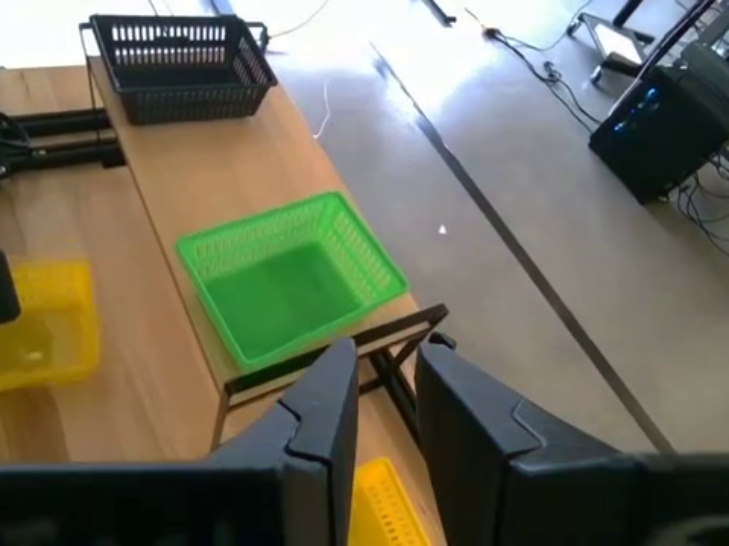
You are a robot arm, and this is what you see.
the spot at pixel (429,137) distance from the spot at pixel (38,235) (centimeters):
201
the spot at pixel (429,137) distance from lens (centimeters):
233
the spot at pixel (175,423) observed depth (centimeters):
48
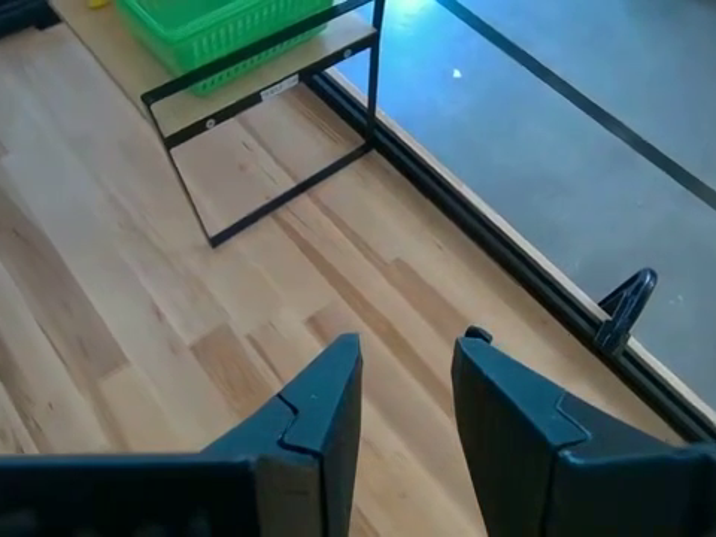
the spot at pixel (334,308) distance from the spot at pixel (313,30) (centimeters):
23
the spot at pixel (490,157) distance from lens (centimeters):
166
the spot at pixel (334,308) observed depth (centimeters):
45
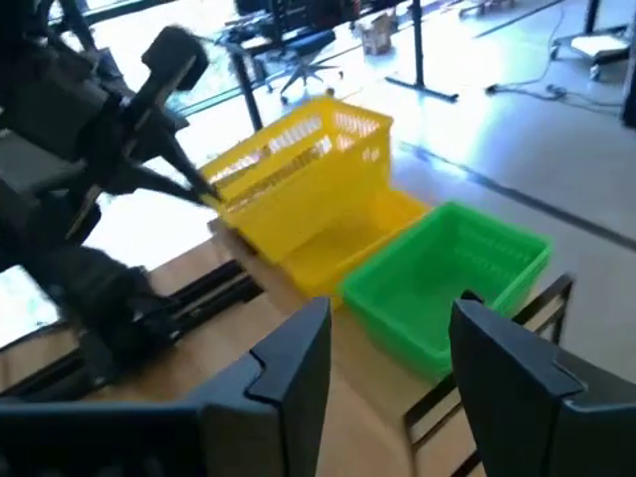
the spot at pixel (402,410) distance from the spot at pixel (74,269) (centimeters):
44
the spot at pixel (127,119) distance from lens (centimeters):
34
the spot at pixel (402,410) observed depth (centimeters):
34
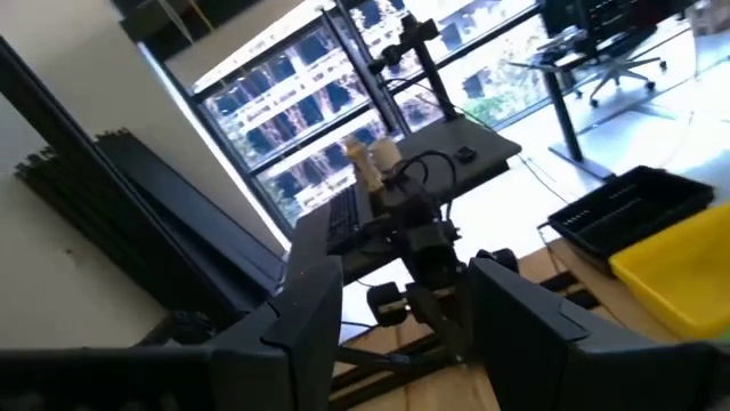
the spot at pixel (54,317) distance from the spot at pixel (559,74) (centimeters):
379
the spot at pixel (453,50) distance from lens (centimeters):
343
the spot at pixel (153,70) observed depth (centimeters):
310
